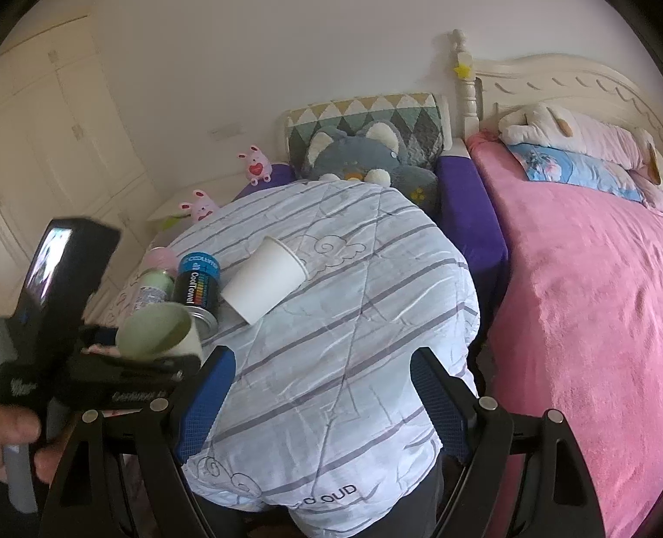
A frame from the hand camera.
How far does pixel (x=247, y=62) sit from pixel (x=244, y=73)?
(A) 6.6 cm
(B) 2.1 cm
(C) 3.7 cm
A
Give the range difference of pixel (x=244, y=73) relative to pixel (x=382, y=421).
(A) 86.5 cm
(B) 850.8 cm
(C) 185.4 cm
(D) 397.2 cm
A
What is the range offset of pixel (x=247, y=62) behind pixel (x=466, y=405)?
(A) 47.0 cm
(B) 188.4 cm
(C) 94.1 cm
C
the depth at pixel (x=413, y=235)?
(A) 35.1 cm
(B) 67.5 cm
A
